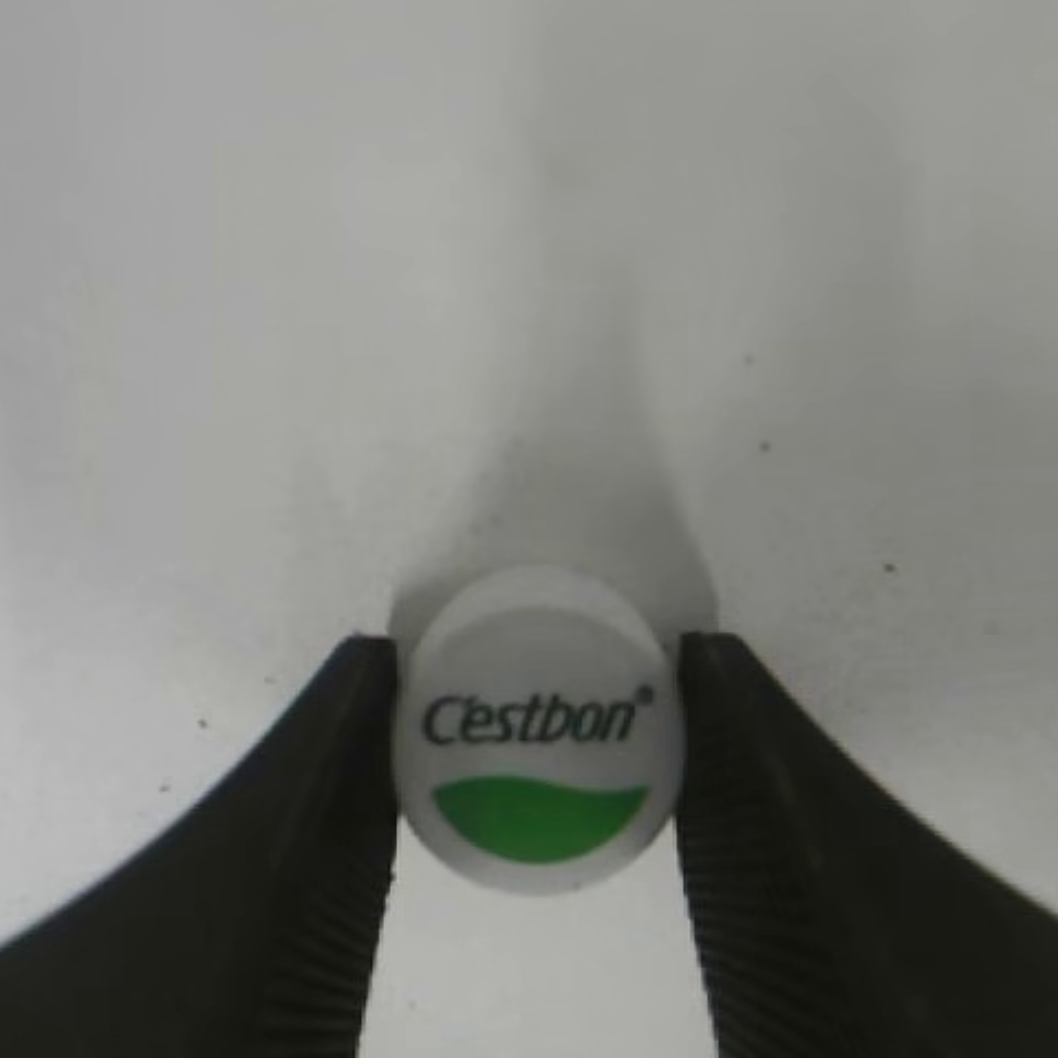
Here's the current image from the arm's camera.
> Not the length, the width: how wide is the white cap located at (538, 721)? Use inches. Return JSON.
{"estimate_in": 1}
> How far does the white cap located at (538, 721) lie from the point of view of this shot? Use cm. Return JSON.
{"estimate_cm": 11}
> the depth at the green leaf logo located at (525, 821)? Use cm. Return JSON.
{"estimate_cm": 11}
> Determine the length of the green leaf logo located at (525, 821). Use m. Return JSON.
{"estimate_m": 0.02}
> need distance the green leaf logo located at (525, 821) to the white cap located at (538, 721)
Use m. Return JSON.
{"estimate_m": 0.01}
